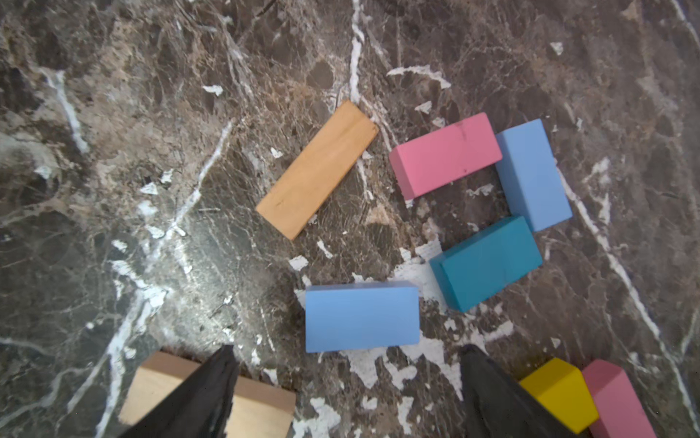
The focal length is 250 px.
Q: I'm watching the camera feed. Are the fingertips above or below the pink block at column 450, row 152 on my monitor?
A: Below.
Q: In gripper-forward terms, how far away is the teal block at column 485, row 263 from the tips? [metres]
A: Roughly 0.053 m.
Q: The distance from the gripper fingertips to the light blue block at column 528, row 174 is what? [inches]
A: Roughly 5.6 in.
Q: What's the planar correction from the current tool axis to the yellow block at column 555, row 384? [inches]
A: 4.8 in right, 2.2 in down.
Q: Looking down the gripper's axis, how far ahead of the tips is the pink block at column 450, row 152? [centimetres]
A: Roughly 8.0 cm.
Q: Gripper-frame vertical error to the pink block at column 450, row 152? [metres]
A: 0.057 m up.
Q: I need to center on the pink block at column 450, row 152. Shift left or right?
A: Right.
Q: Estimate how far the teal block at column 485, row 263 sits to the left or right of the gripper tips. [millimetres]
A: 78 mm right.
